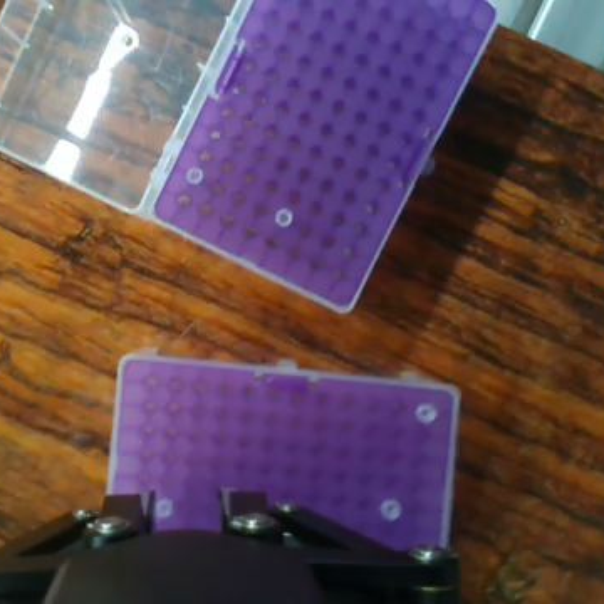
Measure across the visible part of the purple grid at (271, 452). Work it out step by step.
Actual size: about 12.4 cm
Endpoints: (113, 440), (451, 467)
Apparent size = sqrt((451 - 113)^2 + (467 - 440)^2) = 339 px
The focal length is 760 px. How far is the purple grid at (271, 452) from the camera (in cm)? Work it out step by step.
Distance from the camera = focal length * actual size / apparent size = 760 * 12.4 / 339 = 27.8 cm
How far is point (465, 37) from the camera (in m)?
0.27
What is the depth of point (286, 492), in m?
0.28
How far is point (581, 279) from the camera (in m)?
0.31
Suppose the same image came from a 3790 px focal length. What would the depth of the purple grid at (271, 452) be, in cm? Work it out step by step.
Distance from the camera = focal length * actual size / apparent size = 3790 * 12.4 / 339 = 138.6 cm
